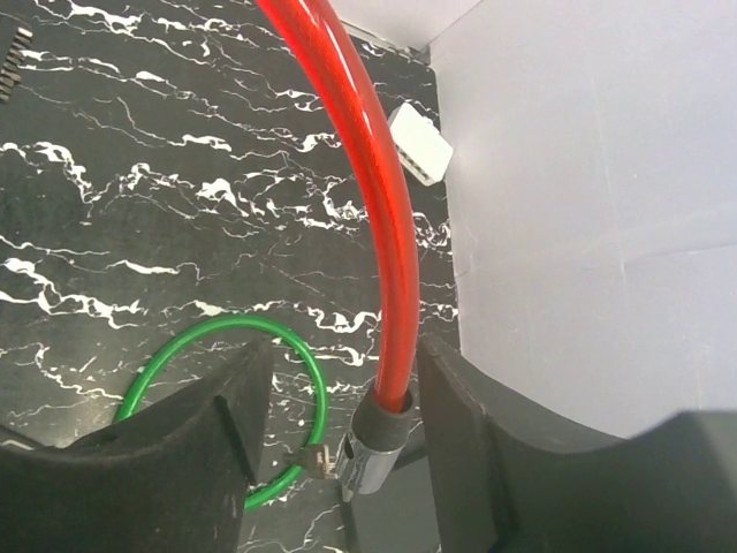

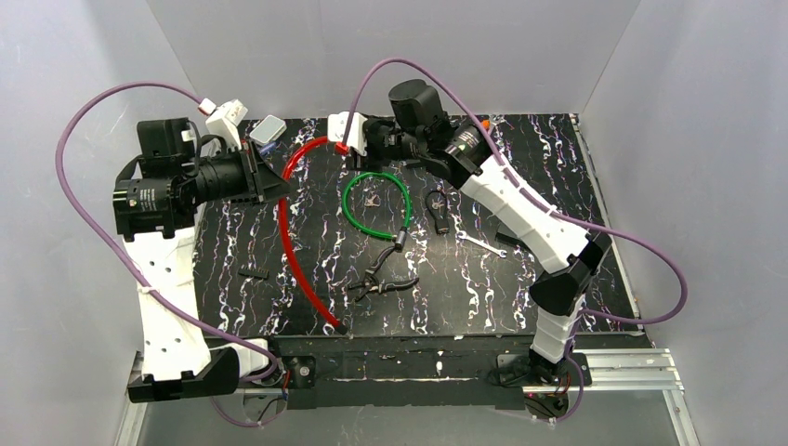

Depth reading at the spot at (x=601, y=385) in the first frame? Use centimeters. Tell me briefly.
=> Maybe 55.0 centimeters.
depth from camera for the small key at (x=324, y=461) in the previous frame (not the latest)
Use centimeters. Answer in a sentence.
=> It's roughly 52.9 centimeters from the lens.
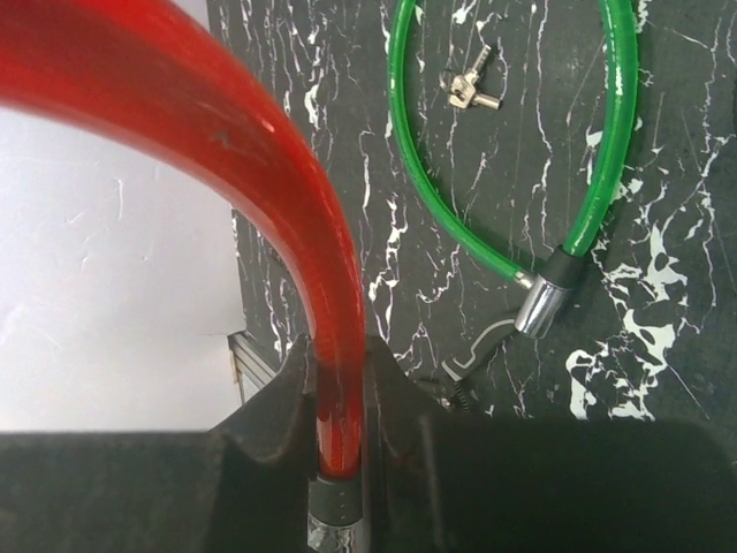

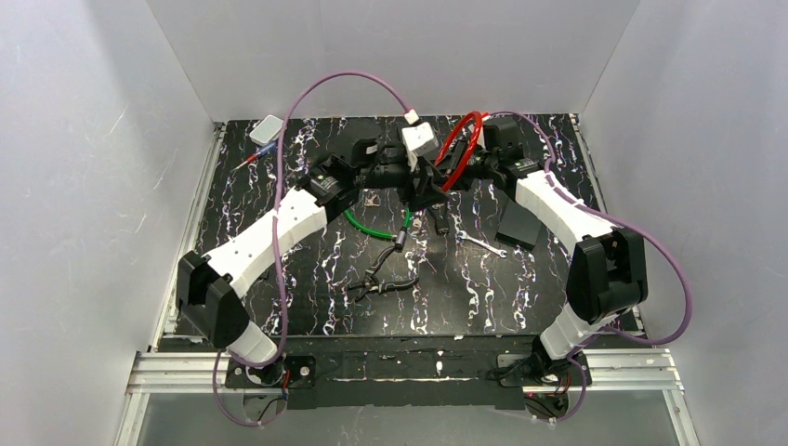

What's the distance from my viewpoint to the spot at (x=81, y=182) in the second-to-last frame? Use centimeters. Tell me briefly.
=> Estimated at 67.2 centimeters.
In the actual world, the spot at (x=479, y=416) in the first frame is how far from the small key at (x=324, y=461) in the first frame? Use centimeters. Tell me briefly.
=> Just about 48.1 centimeters.
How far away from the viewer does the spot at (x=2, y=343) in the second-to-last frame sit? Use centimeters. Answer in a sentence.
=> The spot at (x=2, y=343) in the second-to-last frame sits about 66.7 centimeters away.
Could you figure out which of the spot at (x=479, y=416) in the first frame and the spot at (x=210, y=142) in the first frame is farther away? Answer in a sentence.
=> The spot at (x=210, y=142) in the first frame sits farther back.
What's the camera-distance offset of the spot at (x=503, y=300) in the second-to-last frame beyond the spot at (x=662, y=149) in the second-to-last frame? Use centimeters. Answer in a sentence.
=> My estimate is 10.4 centimeters.
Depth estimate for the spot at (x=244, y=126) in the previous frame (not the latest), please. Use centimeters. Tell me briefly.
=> Depth: 7.4 centimeters.
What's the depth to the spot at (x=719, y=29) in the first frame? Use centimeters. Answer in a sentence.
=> Its depth is about 48.8 centimeters.
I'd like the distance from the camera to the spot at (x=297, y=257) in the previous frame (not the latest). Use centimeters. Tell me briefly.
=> 9.2 centimeters from the camera.
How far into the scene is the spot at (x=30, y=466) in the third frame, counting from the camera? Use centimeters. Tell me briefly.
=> 3.1 centimeters.
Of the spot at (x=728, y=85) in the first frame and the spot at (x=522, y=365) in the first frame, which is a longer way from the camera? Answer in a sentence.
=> The spot at (x=522, y=365) in the first frame sits farther back.
